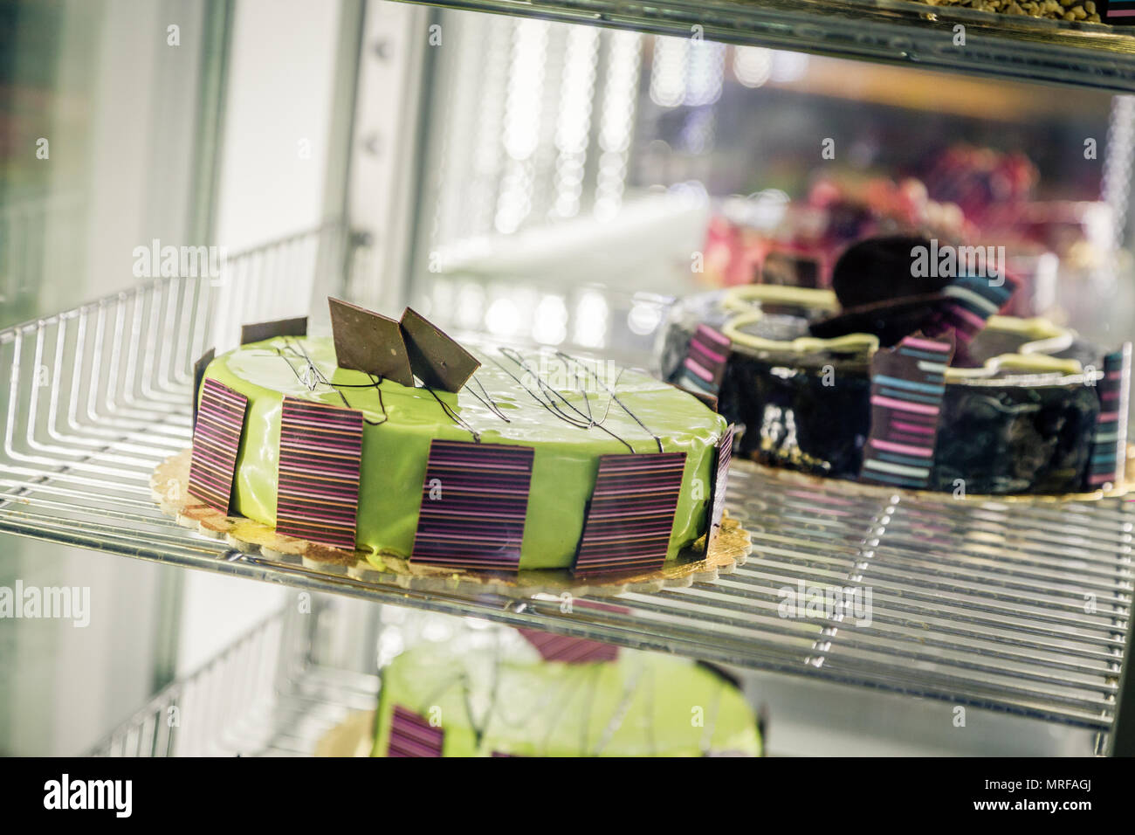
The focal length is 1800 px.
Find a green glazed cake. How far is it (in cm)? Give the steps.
Position in the image: (481, 423)
Opposite edges: (204, 377), (713, 454)
Span in the image = √((713 − 204)² + (454 − 377)²) = 515 px
True span ≈ 23.5 cm
Distance from the camera = focal length × true span ÷ span in the image = 1800 × 23.5 ÷ 515 = 82.1 cm
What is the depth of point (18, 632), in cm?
116.7
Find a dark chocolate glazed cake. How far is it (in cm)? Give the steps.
Position in the image: (836, 394)
Opposite edges: (659, 347), (1112, 431)
Span in the image = √((1112 − 659)² + (431 − 347)²) = 461 px
True span ≈ 24.3 cm
Distance from the camera = focal length × true span ÷ span in the image = 1800 × 24.3 ÷ 461 = 94.9 cm
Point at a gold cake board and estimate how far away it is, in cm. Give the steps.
Position in the image: (423, 573)
Opposite edges: (154, 500), (740, 563)
Span in the image = √((740 − 154)² + (563 − 500)²) = 589 px
True span ≈ 26.3 cm
Distance from the camera = focal length × true span ÷ span in the image = 1800 × 26.3 ÷ 589 = 80.4 cm
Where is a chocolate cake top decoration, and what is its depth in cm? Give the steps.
Position in the image: (915, 291)
Opposite edges: (808, 327), (1014, 284)
Span in the image = √((1014 − 808)² + (327 − 284)²) = 210 px
True span ≈ 11.4 cm
Distance from the camera = focal length × true span ÷ span in the image = 1800 × 11.4 ÷ 210 = 97.7 cm
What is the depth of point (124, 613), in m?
1.228
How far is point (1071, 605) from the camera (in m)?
0.833
